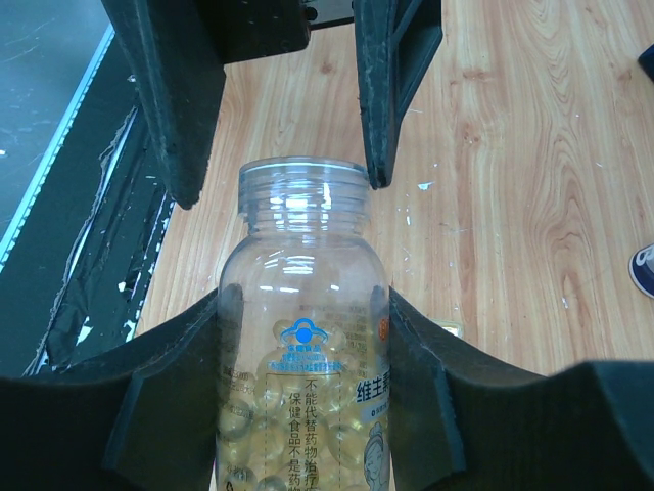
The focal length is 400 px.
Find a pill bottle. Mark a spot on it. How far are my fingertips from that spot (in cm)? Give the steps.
Where the fingertips would meet: pixel (306, 295), depth ≈ 14.9 cm
Pill bottle: pixel (302, 388), depth ≈ 9.2 cm
Ahead = object depth - fingertip depth = 9.2 - 14.9 = -5.7 cm
Right of the fingertips ≈ 0.2 cm
Down from the fingertips ≈ 1.4 cm
Total distance = √(ahead² + right² + down²) = √((-5.7)² + 0.2² + 1.4²) = 5.9 cm
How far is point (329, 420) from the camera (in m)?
0.092
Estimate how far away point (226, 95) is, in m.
0.408
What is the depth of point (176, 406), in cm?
8.6
